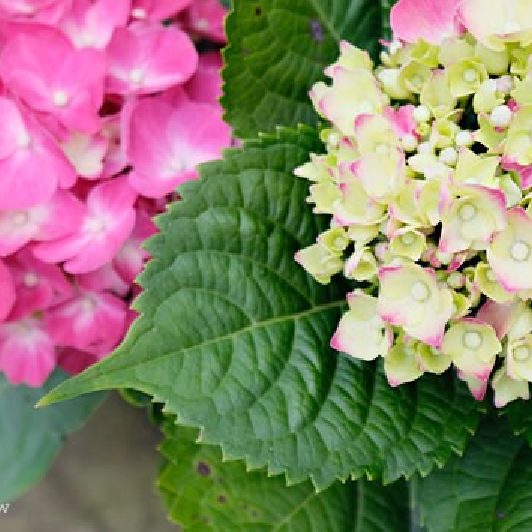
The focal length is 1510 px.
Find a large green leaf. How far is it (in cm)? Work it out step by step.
Location: (270, 336)
Endpoints: (165, 216), (390, 480)
Size in the image = √((390 - 165)² + (480 - 216)²) = 347 px
Physical size ≈ 10.5 cm
Distance from the camera = focal length × physical size / size in the image = 1510 × 10.5 / 347 = 45.7 cm
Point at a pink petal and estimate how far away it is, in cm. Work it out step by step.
Location: (173, 144)
Endpoints: (129, 176), (219, 110)
Size in the image = √((219 - 129)² + (176 - 110)²) = 112 px
Physical size ≈ 3.7 cm
Distance from the camera = focal length × physical size / size in the image = 1510 × 3.7 / 112 = 49.9 cm
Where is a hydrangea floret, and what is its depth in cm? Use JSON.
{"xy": [502, 189], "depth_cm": 41.6}
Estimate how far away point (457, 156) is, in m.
0.43
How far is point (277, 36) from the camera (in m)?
0.51
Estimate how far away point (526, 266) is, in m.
0.41
